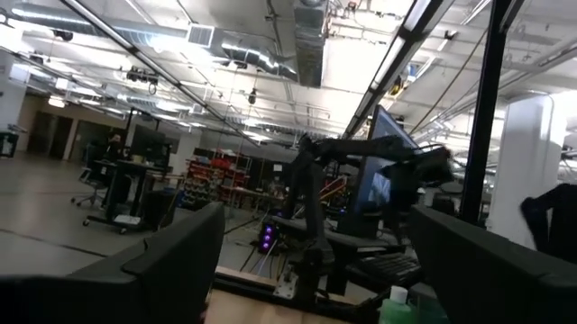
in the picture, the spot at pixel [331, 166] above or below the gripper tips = above
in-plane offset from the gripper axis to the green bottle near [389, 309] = right: 14.5cm, down: 31.7cm
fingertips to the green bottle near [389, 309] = 43.3cm
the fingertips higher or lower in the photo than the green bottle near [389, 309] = higher
